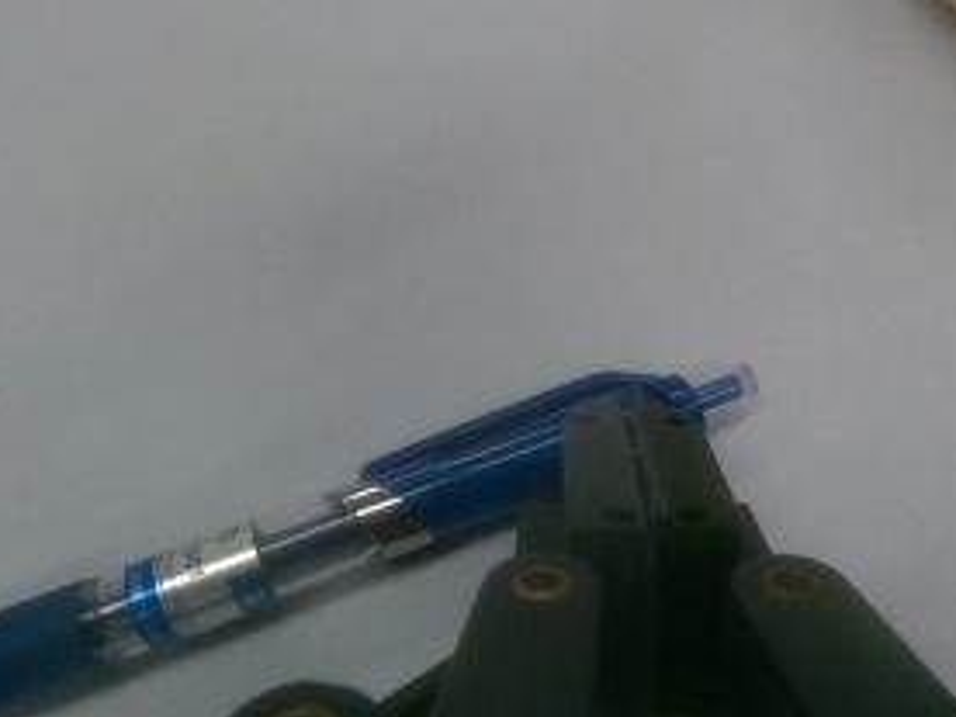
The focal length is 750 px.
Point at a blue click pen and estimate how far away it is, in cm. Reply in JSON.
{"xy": [341, 535], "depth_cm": 10.2}
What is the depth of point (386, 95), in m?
0.149
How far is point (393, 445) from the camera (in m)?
0.117
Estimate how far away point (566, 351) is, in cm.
12.6
